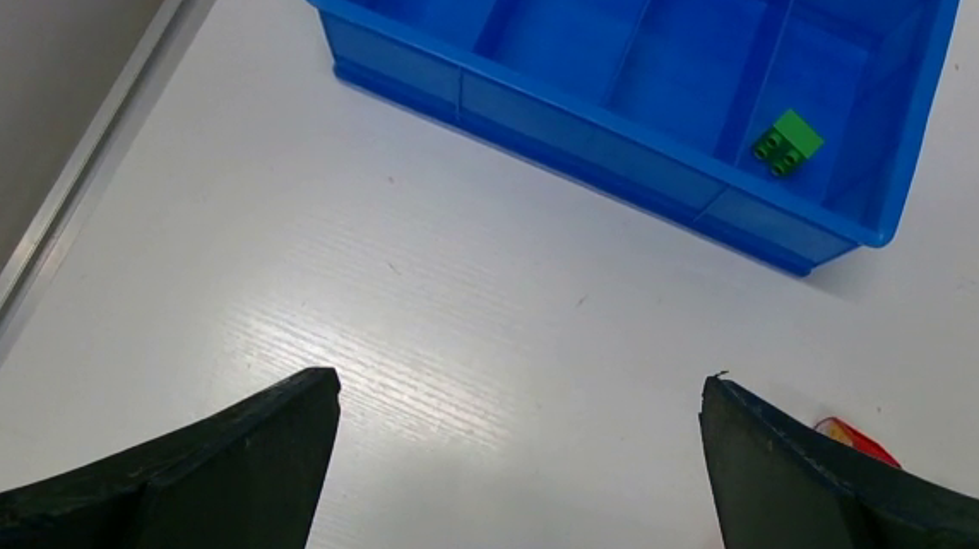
Operator: Guess how far the blue tray @ (x=620, y=40) is from the lens.
Robot: About 455 millimetres from the camera.
Operator: left or right of the jaws: the blue tray @ (x=620, y=40)
Robot: Right.
